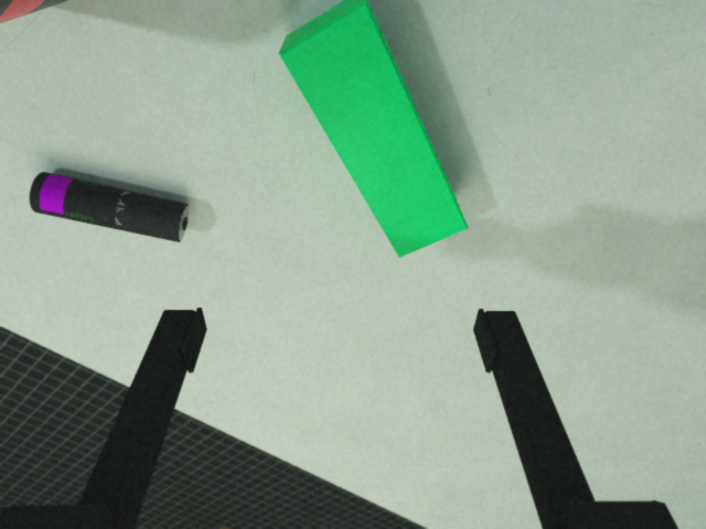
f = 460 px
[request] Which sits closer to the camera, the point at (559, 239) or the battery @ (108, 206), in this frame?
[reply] Looks like the battery @ (108, 206).
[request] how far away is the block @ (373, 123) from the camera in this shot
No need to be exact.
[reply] 7 inches or so.
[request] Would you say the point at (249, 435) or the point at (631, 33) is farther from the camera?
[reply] I think the point at (249, 435).
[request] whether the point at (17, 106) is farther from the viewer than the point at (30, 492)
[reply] no
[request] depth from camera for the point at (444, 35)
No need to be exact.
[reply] 8 inches, roughly.
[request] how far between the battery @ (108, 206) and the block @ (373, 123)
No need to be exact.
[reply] Approximately 5 inches.
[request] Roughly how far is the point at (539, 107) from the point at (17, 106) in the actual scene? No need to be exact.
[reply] 10 inches
